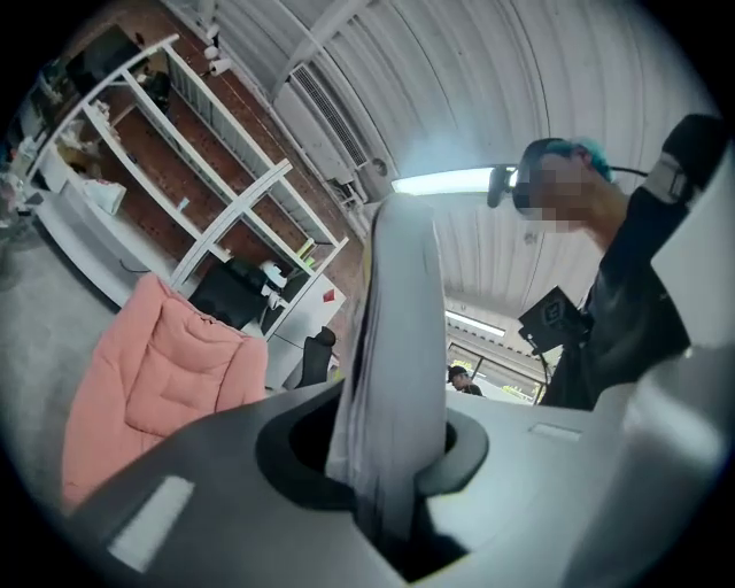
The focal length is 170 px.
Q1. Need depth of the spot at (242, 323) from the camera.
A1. The depth is 111 cm.

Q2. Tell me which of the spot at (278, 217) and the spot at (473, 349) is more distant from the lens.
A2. The spot at (473, 349) is deeper.

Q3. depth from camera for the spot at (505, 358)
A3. Estimated at 343 cm.

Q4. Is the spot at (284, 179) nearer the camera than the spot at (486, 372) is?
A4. yes

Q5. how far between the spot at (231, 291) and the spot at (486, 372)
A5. Close to 574 cm.

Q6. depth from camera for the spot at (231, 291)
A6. Maybe 108 cm.

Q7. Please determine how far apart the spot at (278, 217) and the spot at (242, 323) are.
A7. Around 146 cm.

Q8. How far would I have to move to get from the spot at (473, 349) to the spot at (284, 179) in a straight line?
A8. That's roughly 526 cm.

